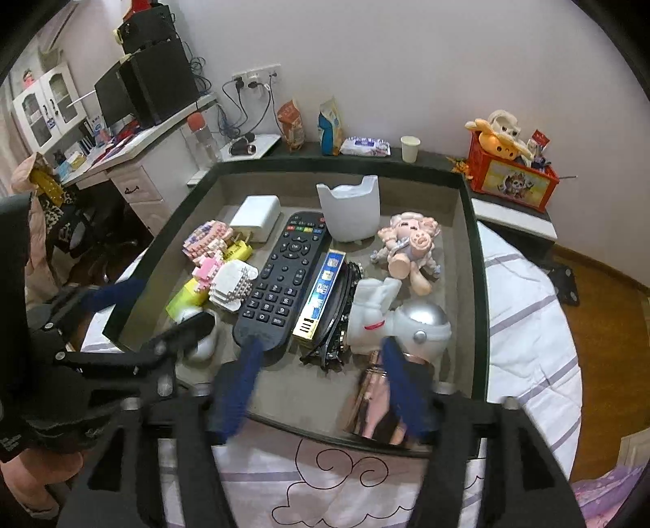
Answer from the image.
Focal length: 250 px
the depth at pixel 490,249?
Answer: 0.212 m
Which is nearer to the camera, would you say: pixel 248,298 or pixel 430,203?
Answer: pixel 248,298
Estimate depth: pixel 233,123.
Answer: 1.018 m
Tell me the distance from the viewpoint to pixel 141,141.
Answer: 0.641 m
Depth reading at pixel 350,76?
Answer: 0.723 m
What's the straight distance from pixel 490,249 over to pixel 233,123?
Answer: 1.252 m
